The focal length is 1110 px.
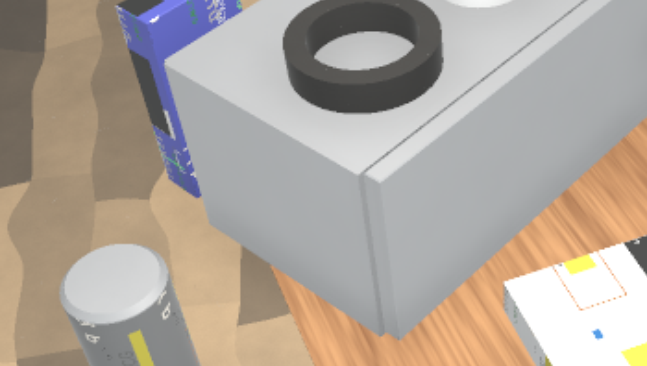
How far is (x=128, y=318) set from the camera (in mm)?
674

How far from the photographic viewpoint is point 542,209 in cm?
85.4

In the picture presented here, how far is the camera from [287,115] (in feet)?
2.410

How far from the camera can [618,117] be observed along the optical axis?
88.2cm

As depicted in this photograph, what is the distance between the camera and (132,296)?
0.681 m

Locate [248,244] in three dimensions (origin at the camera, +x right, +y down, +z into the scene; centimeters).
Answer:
(-5.7, 4.8, 86.3)

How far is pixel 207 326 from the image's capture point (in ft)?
2.684

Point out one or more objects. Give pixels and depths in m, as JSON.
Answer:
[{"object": "can", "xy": [134, 337], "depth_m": 0.685}]

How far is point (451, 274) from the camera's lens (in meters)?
0.793

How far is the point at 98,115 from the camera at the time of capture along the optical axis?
101.8cm
